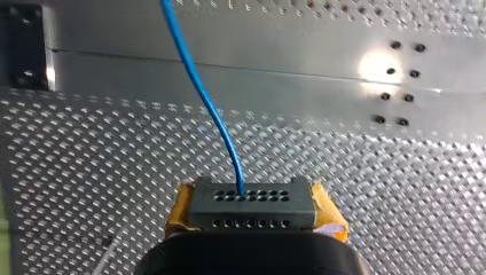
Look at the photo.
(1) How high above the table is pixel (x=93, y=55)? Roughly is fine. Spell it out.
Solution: Zero centimetres
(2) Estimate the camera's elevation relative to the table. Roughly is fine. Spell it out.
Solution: Forty-three centimetres
